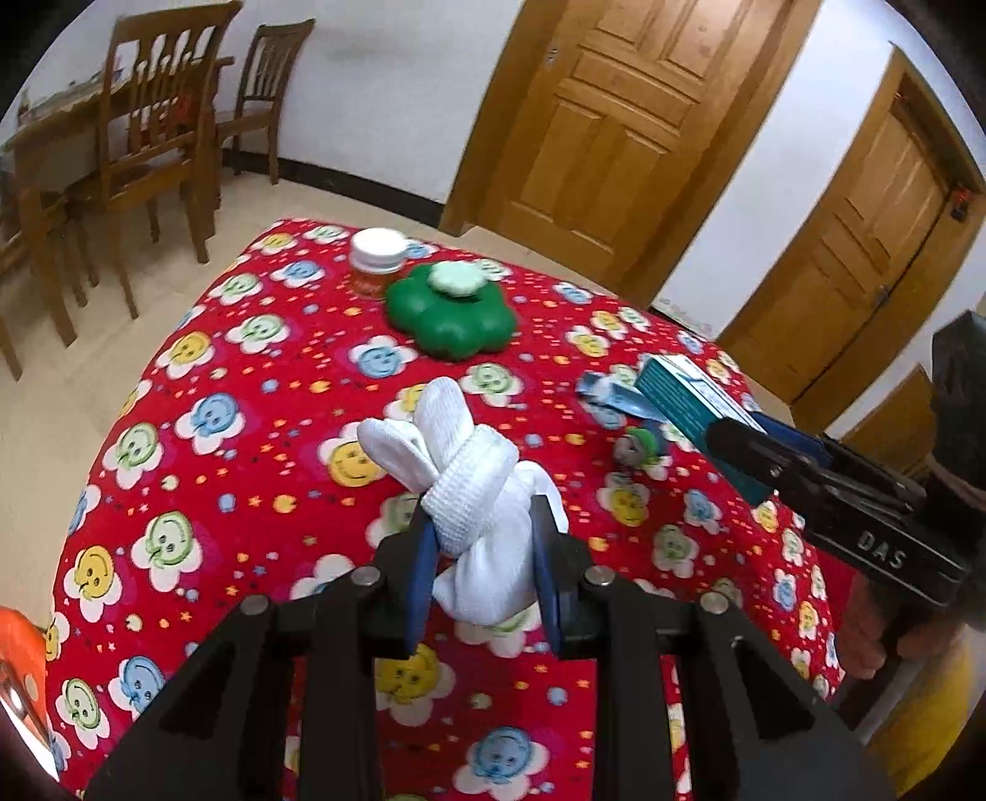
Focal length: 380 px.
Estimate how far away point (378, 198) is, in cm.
150.5
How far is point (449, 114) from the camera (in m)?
1.168
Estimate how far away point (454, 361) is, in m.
0.249
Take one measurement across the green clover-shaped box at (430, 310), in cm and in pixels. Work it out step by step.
True size ≈ 9.2 cm
Endpoints: (385, 296), (511, 335)
Size in pixels = √((511 - 385)² + (335 - 296)²) = 132 px
